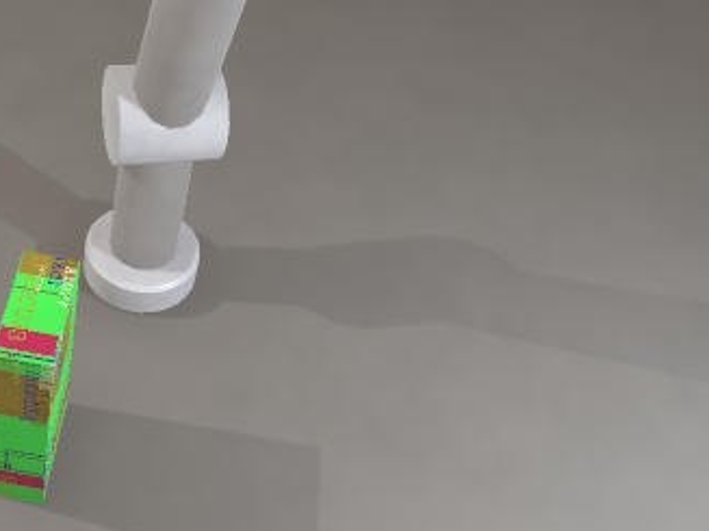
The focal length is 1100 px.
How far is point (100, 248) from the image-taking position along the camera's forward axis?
911 millimetres

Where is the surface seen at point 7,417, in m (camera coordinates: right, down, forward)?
(-0.227, 0.101, 0.708)

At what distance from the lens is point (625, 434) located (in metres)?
0.97

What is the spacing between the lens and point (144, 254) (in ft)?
2.93

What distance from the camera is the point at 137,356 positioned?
2.929 ft

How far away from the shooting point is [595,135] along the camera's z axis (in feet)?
4.00

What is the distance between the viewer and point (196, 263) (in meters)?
0.93

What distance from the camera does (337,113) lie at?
45.23 inches

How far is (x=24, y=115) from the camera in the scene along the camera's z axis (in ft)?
3.41
